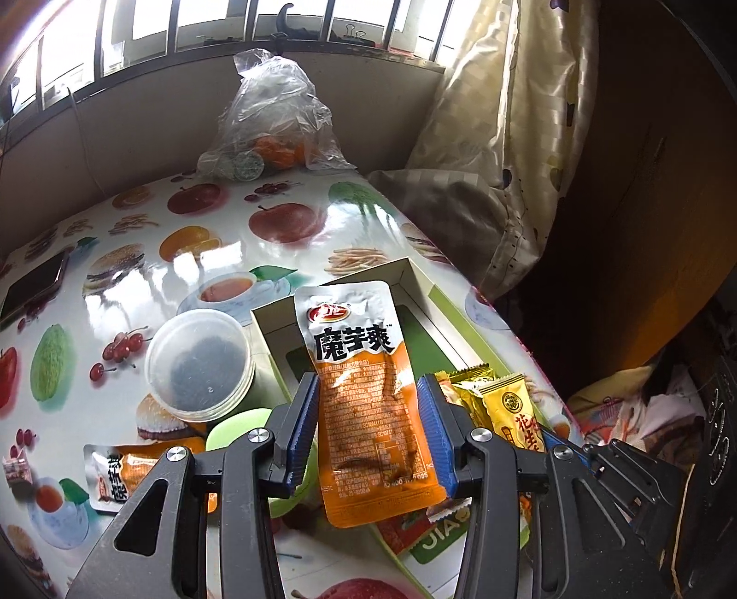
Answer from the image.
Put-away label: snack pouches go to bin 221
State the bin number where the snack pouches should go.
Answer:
Bin 221
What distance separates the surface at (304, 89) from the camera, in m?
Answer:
0.276 meters.
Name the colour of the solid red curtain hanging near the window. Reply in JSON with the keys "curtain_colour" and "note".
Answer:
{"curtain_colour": "beige", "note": "The curtain is not solid red; it is beige with a pattern."}
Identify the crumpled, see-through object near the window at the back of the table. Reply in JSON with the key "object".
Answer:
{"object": "clear plastic bag"}
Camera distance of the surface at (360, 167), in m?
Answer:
About 0.598 meters from the camera.
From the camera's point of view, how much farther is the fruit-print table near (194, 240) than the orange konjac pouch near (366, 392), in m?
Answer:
0.149 meters, approximately.
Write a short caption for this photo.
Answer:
Gripper holding a snack pouch over a box
